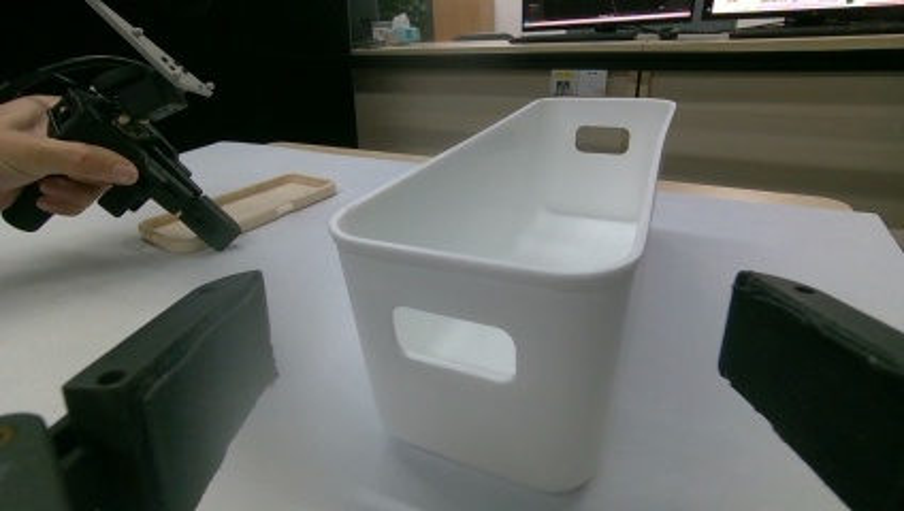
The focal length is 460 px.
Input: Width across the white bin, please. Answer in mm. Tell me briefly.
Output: roughly 90mm
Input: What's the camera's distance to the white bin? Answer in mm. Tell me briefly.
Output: The white bin sits about 120mm away.
